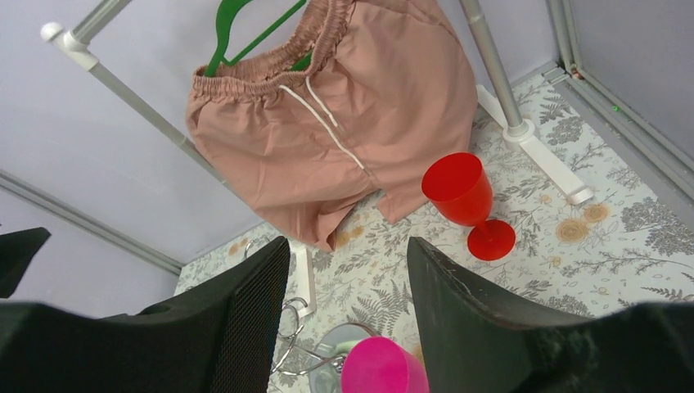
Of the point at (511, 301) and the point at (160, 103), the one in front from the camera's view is the point at (511, 301).
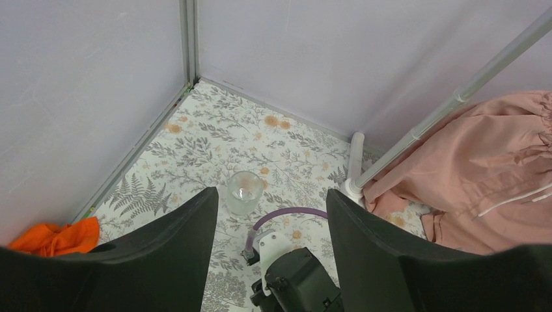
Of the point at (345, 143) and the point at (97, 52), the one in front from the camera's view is the point at (97, 52).
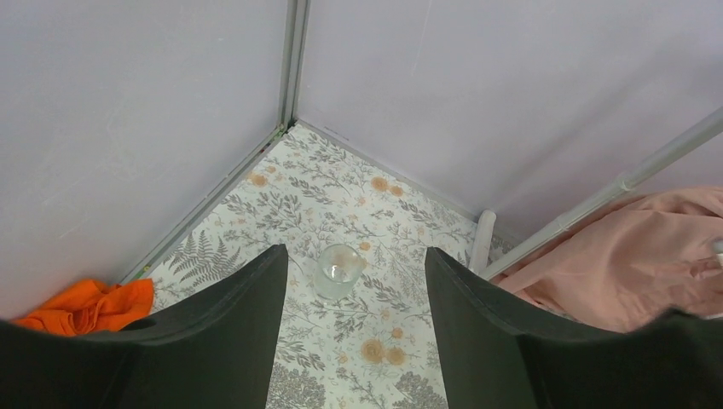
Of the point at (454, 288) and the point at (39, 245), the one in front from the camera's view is the point at (454, 288).
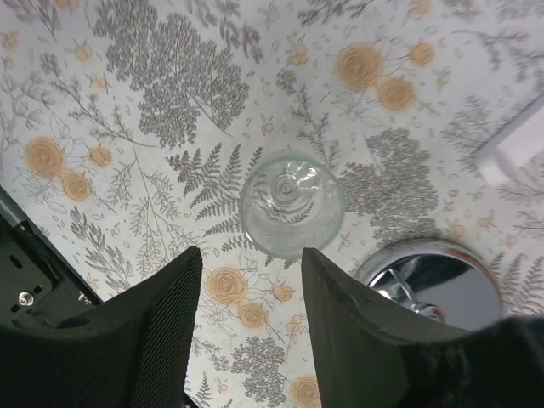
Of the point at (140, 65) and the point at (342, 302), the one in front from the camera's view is the point at (342, 302).
